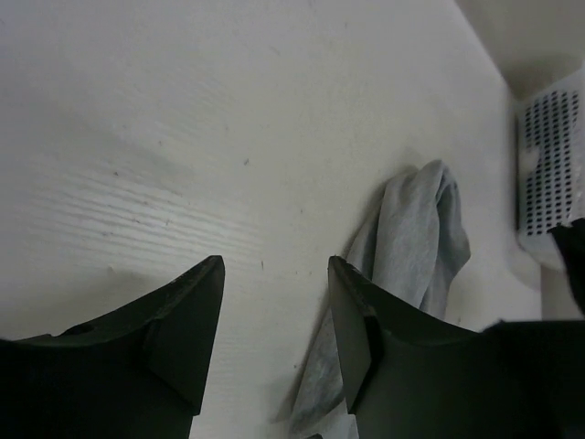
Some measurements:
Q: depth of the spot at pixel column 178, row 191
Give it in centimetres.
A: 18.9
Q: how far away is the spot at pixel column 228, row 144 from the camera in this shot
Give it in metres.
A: 0.213
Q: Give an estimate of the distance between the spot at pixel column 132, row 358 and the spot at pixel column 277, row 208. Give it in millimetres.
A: 175
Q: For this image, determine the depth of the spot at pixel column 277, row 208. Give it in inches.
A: 9.3
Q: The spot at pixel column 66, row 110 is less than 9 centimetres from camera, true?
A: No
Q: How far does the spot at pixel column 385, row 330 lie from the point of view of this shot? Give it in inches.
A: 2.8
